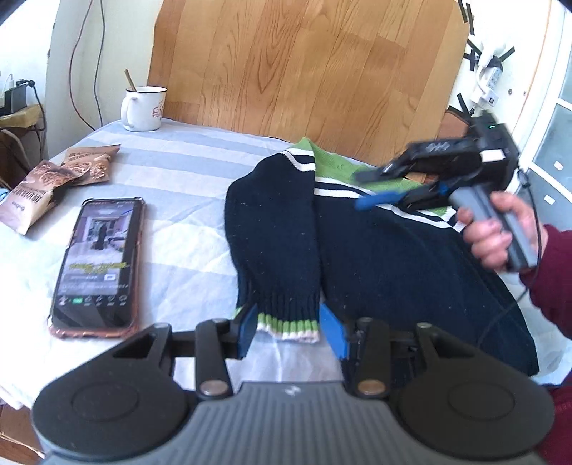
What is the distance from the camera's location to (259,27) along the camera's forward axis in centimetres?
43.6

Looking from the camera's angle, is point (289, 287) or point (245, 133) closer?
point (289, 287)

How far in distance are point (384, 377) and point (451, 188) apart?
235 mm

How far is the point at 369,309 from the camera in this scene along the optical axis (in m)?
0.239

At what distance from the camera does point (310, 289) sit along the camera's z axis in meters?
0.235

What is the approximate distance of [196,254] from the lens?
0.767 ft

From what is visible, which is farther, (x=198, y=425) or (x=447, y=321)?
(x=447, y=321)

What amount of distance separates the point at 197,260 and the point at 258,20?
53.9 centimetres

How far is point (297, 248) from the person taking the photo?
26.8 cm

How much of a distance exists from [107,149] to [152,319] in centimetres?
29.0

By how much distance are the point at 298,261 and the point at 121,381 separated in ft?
0.688

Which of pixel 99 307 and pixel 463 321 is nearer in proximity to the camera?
pixel 99 307

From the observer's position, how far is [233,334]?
98 mm

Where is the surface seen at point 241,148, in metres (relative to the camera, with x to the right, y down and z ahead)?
(-0.096, -0.183, 0.476)

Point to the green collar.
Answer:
[333,164]

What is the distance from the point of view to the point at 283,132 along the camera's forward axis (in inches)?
23.87

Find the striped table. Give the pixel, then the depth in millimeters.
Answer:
(171, 164), 352 millimeters

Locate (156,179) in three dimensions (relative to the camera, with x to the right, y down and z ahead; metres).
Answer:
(-0.177, -0.086, 0.309)

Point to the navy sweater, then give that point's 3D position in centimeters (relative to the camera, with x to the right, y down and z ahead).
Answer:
(375, 257), at (9.6, 1.4, 29.7)

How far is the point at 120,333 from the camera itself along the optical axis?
0.487 feet
